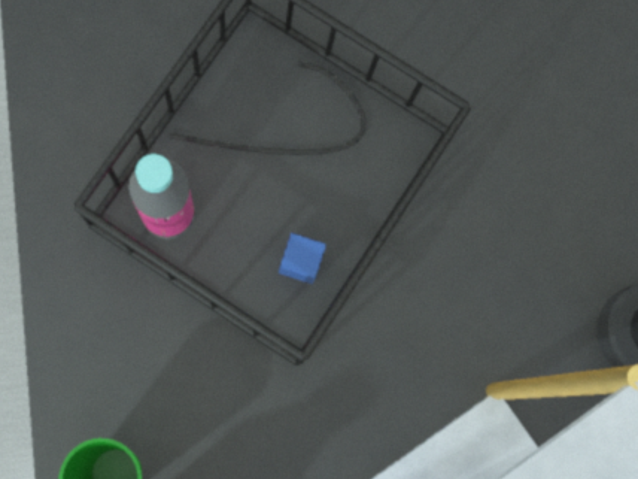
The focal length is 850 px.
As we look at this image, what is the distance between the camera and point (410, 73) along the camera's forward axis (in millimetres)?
834

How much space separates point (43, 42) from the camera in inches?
35.15

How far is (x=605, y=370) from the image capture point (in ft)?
1.950

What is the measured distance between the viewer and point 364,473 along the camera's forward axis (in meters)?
0.834

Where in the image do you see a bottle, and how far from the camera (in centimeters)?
(163, 196), 73.8 centimeters

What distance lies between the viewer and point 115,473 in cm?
80.7

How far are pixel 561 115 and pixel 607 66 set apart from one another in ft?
0.253

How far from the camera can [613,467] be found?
1.781ft

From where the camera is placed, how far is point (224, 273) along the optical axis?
2.825 ft

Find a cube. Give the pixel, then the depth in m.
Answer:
(301, 258), 0.835 m

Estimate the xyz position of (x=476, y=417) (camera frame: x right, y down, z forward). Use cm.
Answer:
(15.4, 17.5, 84.6)

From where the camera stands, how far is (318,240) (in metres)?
0.877

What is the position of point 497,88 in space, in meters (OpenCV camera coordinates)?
(0.189, -0.160, 0.929)
